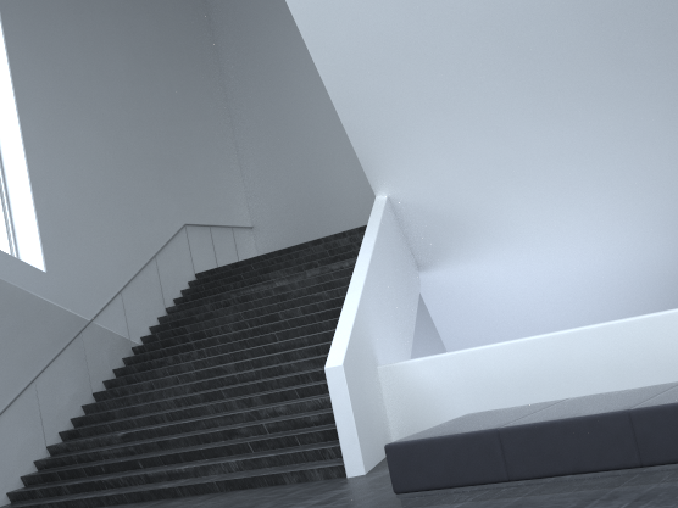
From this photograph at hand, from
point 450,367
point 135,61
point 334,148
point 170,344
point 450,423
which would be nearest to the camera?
point 450,423

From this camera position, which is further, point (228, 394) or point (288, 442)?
point (228, 394)

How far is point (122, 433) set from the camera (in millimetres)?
16700

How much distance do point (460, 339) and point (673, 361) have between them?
9.94 m

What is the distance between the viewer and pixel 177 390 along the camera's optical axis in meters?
17.5

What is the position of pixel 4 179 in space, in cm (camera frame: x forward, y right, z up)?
(1908, -584, 131)

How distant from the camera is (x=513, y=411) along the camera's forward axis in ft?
32.6

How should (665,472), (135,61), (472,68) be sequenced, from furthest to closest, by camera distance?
(135,61) > (472,68) > (665,472)

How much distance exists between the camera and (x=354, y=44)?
49.3ft

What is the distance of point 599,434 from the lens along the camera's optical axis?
831cm

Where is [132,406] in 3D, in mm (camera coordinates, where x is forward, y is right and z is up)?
(17743, -3333, -2455)

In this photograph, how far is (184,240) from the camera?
2354cm

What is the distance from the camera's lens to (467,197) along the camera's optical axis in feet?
56.5

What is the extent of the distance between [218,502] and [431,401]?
2.93m

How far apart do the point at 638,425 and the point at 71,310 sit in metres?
13.1

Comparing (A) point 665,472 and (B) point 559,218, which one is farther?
(B) point 559,218

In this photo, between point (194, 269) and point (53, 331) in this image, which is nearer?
point (53, 331)

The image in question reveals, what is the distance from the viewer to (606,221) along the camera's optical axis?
53.5ft

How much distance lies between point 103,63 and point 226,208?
16.8ft

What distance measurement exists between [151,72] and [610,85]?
12762mm

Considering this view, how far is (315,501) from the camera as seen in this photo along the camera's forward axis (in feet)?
36.3

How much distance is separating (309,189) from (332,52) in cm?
1044

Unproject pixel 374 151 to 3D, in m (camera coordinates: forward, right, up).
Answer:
(17.10, 0.57, 1.63)
